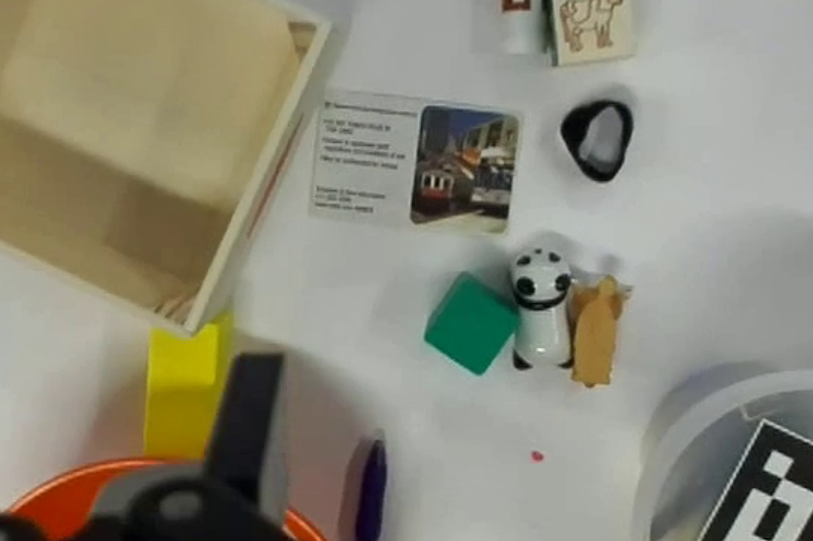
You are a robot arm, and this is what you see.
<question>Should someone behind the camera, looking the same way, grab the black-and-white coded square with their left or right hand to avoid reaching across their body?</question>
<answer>right</answer>
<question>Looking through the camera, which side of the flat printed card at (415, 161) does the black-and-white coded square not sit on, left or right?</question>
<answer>left</answer>
